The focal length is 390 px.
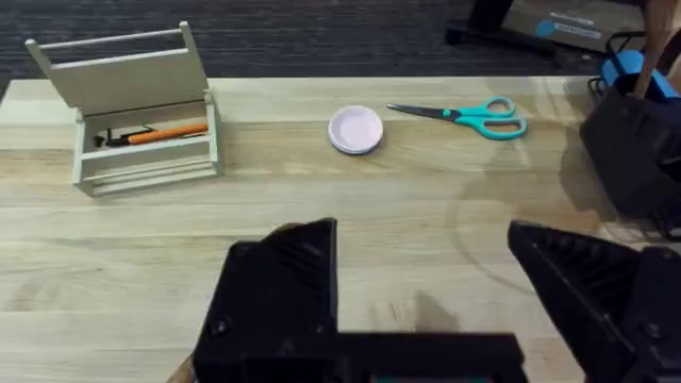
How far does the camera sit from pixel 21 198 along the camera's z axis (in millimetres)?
537

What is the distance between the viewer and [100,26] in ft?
6.268

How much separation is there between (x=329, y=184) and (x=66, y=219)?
0.360m

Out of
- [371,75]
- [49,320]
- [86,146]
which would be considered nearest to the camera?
[49,320]

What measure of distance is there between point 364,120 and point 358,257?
212mm

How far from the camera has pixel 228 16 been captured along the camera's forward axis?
1950mm

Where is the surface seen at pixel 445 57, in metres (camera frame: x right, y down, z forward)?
(0.514, -0.654, 1.844)

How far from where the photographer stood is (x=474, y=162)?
0.570 metres

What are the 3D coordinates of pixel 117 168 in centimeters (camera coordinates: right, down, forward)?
(-31.2, -3.8, 55.0)

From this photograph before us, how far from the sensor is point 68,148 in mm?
574

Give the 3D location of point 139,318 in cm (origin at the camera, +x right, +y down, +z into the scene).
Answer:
(-23.9, 14.9, 46.9)

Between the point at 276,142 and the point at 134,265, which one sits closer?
the point at 134,265

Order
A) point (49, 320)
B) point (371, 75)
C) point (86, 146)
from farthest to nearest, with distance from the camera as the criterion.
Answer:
point (371, 75) > point (86, 146) > point (49, 320)

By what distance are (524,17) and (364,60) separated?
0.782m

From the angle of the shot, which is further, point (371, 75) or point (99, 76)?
point (371, 75)

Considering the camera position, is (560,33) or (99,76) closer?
(99,76)

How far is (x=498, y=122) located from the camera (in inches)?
23.37

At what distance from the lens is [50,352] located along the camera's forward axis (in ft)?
1.480

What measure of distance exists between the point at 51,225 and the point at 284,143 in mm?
333

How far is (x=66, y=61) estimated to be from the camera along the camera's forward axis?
1.780 meters

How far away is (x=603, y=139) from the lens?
1.643 feet

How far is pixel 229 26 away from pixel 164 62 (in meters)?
1.600

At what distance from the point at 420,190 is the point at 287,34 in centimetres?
160.5
